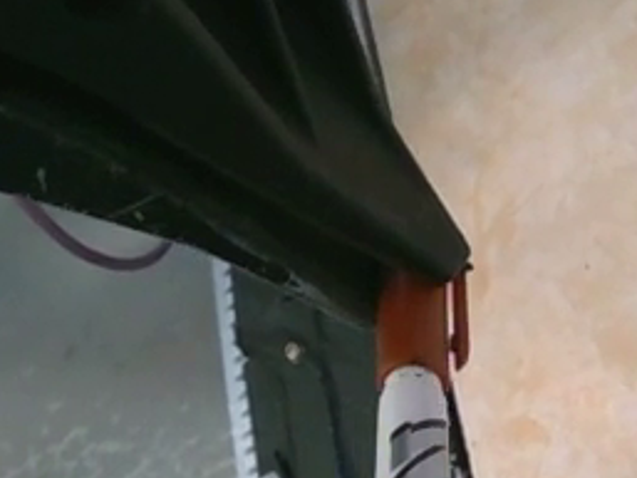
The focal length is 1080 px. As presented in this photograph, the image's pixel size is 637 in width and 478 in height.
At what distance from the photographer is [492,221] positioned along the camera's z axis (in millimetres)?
494

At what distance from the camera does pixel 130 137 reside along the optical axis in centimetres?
14.1

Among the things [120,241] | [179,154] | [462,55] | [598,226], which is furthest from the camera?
[120,241]

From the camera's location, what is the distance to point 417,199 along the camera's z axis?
17.3 centimetres

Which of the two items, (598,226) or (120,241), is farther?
(120,241)

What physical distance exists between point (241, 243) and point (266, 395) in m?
0.402

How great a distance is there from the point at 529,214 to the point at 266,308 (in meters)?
0.160

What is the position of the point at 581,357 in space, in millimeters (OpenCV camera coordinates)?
(109, 49, 434)

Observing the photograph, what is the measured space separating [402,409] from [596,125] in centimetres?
34.8

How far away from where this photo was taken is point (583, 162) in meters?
0.470

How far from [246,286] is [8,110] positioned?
462mm

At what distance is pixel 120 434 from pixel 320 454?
6.28 inches

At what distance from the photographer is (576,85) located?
489 mm

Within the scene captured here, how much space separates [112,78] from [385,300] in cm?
6.0

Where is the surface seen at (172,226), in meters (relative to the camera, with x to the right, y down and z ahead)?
(-0.019, -0.001, 0.152)

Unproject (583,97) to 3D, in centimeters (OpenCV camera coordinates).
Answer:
(12.0, -6.3, 48.3)

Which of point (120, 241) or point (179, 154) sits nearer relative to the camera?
point (179, 154)

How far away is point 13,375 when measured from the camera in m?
0.721

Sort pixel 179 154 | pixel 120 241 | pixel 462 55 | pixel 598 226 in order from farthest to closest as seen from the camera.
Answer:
pixel 120 241, pixel 462 55, pixel 598 226, pixel 179 154

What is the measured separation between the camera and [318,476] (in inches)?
19.85

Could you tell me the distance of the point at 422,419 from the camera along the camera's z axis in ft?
0.488

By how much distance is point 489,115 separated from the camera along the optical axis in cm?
51.9
